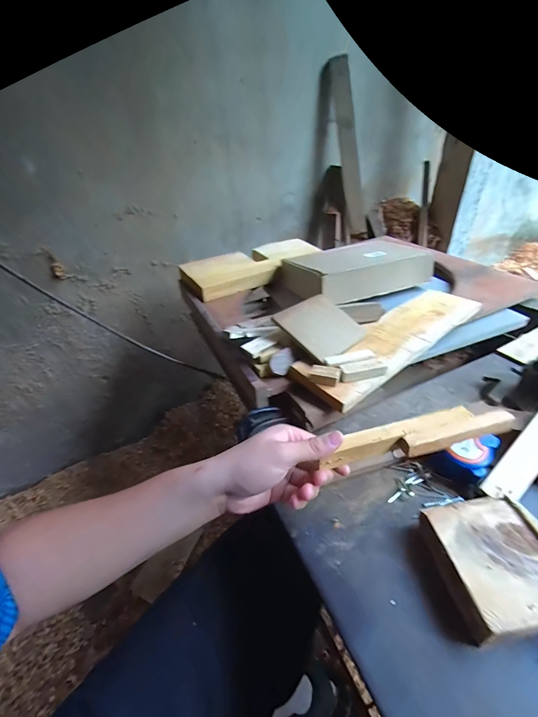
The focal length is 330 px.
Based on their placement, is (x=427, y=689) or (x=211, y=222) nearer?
(x=427, y=689)

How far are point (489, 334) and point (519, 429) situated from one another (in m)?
0.306

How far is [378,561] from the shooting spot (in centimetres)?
32.2

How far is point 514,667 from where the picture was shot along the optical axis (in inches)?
9.95

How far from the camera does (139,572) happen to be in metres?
0.901

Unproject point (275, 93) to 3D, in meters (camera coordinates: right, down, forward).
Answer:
(0.017, -0.706, 0.866)

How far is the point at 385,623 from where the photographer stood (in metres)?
0.282

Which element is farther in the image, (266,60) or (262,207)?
(262,207)

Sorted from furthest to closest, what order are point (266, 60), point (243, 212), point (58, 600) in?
point (243, 212) → point (266, 60) → point (58, 600)

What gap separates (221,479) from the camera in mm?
296

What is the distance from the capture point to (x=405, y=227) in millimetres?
1221

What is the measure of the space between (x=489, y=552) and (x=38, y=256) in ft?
3.470

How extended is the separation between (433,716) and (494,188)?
1939mm

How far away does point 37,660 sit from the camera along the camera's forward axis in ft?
2.554

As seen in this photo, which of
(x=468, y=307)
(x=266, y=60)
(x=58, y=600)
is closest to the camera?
(x=58, y=600)

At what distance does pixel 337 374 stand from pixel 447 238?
0.985 metres

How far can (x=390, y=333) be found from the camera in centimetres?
56.7

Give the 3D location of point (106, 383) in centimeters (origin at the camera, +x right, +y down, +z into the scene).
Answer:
(-55.4, 8.4, 110.4)

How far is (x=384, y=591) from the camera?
30.1 cm

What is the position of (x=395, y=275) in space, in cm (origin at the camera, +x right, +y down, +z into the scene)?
(28.7, -18.8, 73.6)

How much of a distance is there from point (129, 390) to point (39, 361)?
28.0 centimetres

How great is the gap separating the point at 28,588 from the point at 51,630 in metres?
0.778

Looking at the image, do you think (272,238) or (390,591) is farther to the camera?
(272,238)
